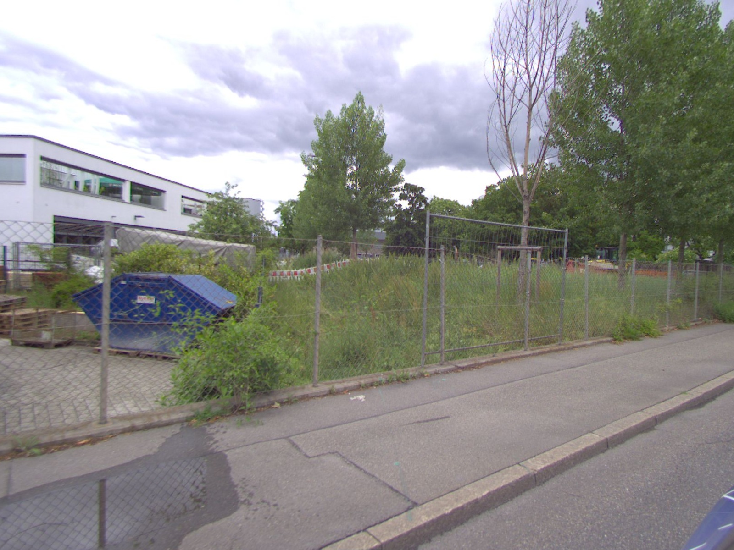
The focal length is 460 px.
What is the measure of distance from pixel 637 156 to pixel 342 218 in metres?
15.7

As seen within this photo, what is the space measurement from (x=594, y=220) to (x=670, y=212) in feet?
10.8

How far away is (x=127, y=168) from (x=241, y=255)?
19082 mm

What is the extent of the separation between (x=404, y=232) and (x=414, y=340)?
5243 centimetres

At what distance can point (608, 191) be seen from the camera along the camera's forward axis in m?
12.5

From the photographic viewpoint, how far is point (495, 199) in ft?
211

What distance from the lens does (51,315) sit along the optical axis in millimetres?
12604

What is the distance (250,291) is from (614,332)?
8815 mm

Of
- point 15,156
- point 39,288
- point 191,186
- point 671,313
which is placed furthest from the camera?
point 191,186

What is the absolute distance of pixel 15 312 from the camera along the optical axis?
13.6 m

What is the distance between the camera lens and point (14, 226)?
22.9 m

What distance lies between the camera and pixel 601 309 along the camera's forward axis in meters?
9.23

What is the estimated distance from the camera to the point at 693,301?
496 inches

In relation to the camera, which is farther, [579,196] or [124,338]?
[579,196]

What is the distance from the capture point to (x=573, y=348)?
7884 millimetres

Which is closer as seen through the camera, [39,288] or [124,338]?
[124,338]

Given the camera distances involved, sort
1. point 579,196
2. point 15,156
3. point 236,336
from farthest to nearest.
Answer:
point 15,156 → point 579,196 → point 236,336

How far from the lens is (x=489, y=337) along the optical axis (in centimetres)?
990

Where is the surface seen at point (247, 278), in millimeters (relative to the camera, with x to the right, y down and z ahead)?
(-3915, 102, 14912)

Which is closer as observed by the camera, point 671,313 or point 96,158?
point 671,313

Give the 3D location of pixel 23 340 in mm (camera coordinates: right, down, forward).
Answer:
(-9547, 1761, 12790)

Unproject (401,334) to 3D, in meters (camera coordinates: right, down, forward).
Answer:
(0.81, 1.34, 10.62)

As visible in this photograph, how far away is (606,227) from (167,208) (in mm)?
31785
